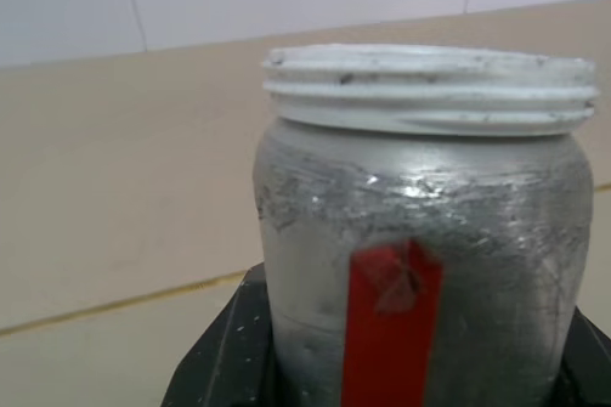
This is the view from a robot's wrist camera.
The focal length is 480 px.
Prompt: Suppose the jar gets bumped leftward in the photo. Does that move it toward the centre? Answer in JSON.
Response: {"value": "yes"}

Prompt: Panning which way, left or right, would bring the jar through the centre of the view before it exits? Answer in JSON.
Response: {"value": "right"}

